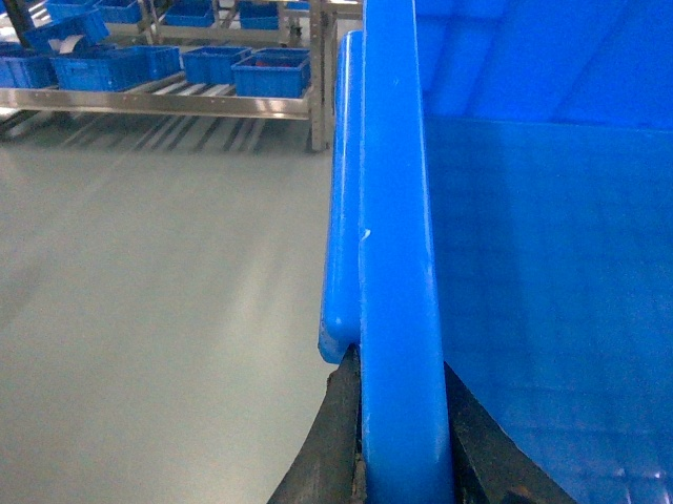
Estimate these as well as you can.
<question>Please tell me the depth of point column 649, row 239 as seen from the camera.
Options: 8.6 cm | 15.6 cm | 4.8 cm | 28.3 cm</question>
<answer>28.3 cm</answer>
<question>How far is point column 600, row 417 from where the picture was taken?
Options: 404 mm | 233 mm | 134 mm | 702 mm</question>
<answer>233 mm</answer>
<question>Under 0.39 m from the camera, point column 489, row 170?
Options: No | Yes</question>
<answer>Yes</answer>
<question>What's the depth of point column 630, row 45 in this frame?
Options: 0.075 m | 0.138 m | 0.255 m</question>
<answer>0.255 m</answer>
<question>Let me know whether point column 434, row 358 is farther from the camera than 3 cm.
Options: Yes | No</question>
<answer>Yes</answer>
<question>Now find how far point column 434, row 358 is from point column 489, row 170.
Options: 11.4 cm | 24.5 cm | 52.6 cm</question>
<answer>24.5 cm</answer>
